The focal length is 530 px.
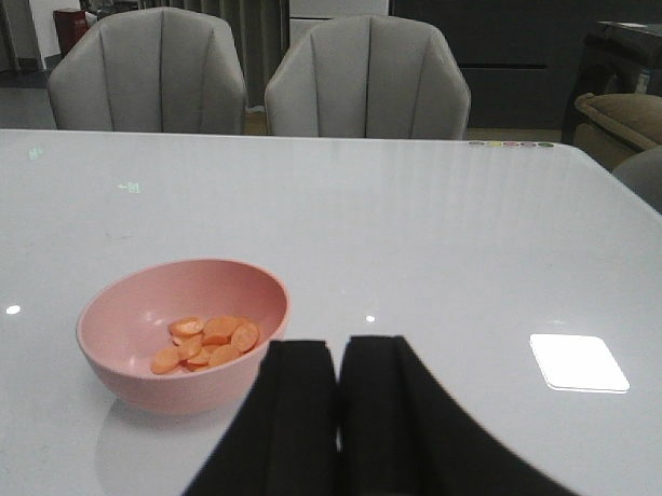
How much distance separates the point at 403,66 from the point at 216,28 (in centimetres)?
45.9

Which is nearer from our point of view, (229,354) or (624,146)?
(229,354)

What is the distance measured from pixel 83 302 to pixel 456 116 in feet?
3.02

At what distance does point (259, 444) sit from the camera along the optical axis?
7.9 cm

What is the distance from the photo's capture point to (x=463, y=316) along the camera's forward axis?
450mm

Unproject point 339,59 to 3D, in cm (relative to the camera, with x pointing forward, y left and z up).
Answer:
(125.1, -2.0, 44.6)

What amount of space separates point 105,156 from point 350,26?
720 mm

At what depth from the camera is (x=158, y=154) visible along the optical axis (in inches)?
31.99

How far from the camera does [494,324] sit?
442 millimetres

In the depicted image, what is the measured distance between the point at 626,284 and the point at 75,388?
47.4 centimetres

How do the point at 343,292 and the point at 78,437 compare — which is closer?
the point at 78,437

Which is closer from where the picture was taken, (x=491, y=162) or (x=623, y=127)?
(x=491, y=162)

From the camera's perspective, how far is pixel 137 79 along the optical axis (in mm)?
1303

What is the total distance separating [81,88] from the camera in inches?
49.12

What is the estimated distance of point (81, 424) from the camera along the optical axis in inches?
13.45

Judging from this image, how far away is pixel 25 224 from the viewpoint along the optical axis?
59.3 centimetres

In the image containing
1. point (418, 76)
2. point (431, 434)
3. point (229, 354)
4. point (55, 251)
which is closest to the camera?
point (431, 434)

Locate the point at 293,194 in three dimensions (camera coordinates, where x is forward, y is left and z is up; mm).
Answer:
(679, 49, 69)

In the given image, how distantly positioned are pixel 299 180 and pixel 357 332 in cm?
34.2

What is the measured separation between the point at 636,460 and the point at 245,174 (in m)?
0.57

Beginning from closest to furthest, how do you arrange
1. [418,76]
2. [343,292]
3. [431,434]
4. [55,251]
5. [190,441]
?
[431,434] < [190,441] < [343,292] < [55,251] < [418,76]

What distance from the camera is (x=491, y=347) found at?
41.5 cm

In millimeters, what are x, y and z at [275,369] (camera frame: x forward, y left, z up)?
(99, 10, -22)
